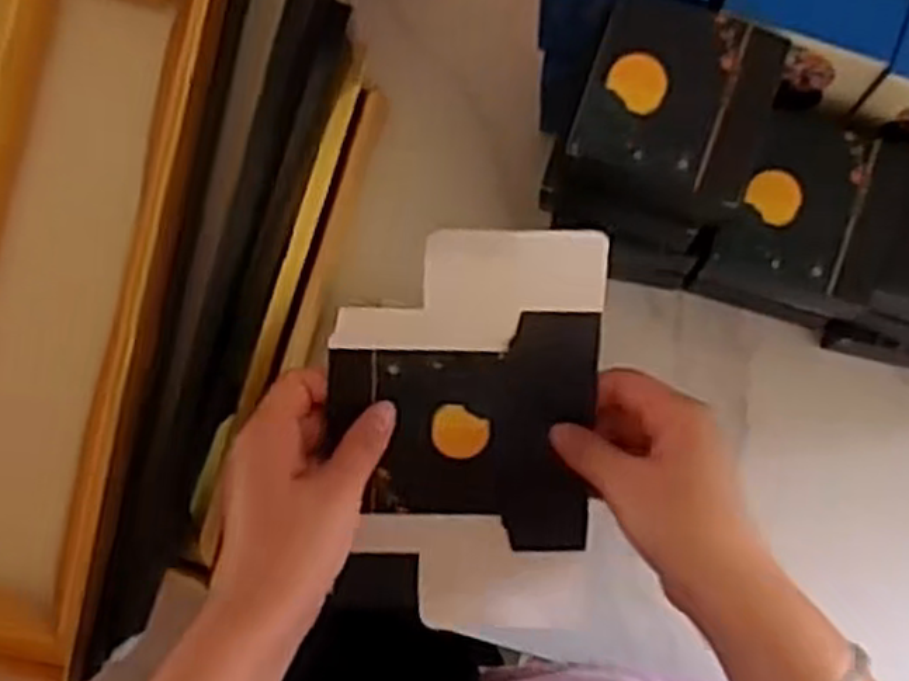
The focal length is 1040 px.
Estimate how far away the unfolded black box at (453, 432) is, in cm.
50.4
